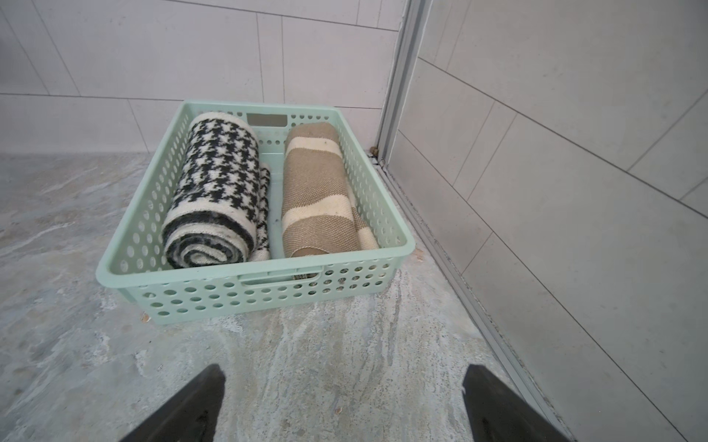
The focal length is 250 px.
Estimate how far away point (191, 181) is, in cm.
28.2
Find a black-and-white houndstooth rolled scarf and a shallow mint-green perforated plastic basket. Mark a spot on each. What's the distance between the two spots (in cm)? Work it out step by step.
Black-and-white houndstooth rolled scarf: pixel (214, 183), depth ≈ 27.1 cm
Shallow mint-green perforated plastic basket: pixel (268, 291), depth ≈ 23.7 cm
Difference across the image ≈ 12.4 cm
Depth difference = 27.1 − 23.7 = 3.4 cm
Straight-line distance = √(difference across the image² + depth difference²) = √(12.4² + 3.4²) = 12.9 cm
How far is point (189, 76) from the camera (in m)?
0.405
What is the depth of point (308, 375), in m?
0.224
